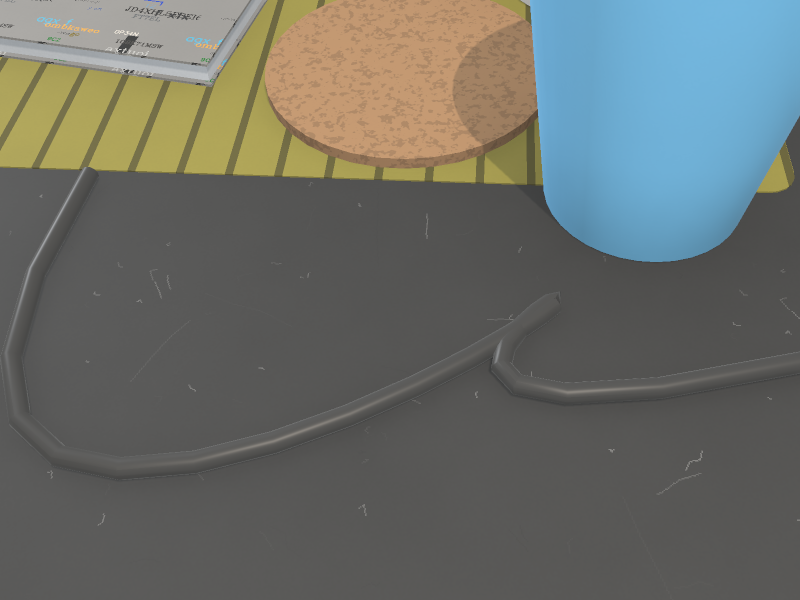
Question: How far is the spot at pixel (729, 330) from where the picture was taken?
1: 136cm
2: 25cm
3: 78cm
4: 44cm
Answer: 2: 25cm

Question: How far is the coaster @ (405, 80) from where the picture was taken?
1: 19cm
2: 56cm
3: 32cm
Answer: 3: 32cm

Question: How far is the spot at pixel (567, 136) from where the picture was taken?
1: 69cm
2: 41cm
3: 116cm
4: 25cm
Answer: 4: 25cm

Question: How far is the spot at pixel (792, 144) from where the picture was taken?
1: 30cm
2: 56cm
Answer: 1: 30cm

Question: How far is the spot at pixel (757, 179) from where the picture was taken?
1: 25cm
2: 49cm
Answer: 1: 25cm

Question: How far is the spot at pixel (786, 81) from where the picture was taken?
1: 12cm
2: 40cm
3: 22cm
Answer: 3: 22cm

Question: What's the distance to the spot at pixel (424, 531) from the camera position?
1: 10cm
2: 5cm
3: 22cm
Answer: 3: 22cm

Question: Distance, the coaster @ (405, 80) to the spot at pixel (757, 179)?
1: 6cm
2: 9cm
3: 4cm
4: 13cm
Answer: 4: 13cm

